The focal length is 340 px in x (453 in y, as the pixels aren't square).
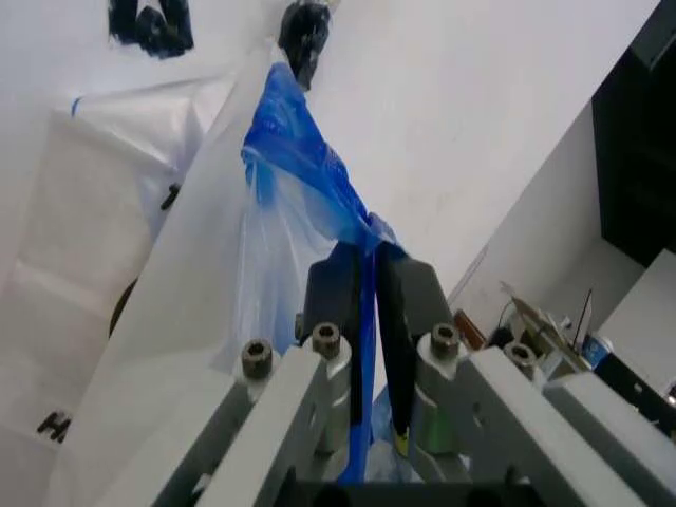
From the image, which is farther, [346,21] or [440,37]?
[440,37]

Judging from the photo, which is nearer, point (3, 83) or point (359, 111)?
point (3, 83)

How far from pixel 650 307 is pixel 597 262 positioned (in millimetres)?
756

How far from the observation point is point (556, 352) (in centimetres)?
154.6

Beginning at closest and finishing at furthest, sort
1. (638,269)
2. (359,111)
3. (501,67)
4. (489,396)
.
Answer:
(489,396) < (359,111) < (501,67) < (638,269)

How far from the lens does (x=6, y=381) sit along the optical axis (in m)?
0.254

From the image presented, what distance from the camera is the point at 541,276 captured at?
4.299 metres

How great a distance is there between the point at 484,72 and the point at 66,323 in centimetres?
51.1

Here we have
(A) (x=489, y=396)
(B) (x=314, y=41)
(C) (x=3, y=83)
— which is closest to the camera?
(A) (x=489, y=396)

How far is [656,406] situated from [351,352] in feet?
11.130

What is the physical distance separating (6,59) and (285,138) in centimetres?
23.3

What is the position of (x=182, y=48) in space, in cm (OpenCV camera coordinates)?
(-12.8, -12.7, 27.6)

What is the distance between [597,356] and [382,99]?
1.582 m

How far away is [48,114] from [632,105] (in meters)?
5.123

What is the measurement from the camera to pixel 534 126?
58.1 centimetres

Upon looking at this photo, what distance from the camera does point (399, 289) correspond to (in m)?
0.105

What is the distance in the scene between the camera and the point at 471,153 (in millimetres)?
528

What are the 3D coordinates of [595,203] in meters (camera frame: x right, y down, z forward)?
(3.420, -0.533, 4.546)

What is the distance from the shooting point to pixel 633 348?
4129 millimetres

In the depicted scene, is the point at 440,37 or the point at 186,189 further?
the point at 440,37

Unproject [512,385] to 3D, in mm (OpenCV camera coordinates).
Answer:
(35, 19, 68)

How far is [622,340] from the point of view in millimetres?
4222

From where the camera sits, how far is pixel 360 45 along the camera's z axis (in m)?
0.357
